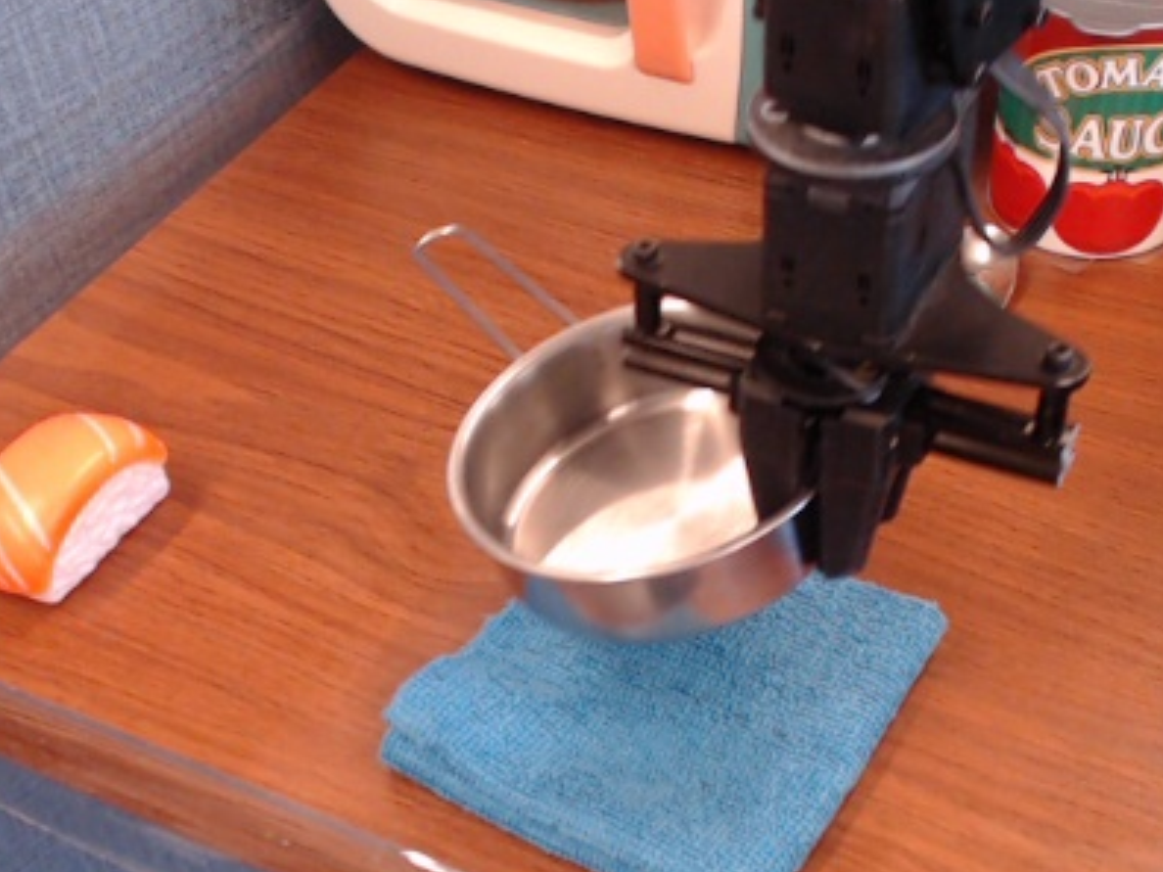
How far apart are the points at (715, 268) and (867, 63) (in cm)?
7.3
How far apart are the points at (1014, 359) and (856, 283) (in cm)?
3.5
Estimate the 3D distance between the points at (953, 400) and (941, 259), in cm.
3.0
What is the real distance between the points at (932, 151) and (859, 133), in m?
0.014
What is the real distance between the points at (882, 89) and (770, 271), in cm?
5.1
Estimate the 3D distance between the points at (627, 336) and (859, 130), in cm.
8.8
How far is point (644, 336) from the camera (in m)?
0.392
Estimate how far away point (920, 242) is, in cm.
35.5
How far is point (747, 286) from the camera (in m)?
0.373
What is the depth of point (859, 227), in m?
0.340
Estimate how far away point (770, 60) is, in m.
0.327
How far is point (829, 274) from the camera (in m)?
0.351
